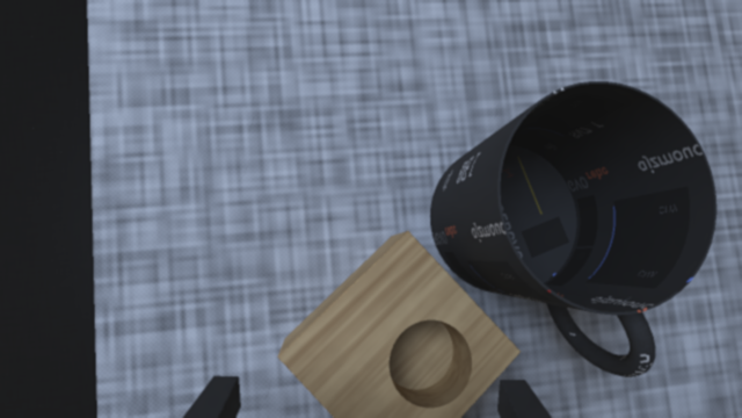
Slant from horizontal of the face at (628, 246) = 90 degrees
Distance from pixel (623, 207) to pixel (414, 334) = 13 cm
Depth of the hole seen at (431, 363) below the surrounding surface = 3 cm
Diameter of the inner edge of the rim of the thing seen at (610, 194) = 9 cm
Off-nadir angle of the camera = 10 degrees
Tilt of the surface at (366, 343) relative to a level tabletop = 0 degrees
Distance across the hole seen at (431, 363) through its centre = 4 cm
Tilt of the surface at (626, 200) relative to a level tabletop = 90 degrees
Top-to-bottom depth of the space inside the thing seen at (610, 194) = 10 cm
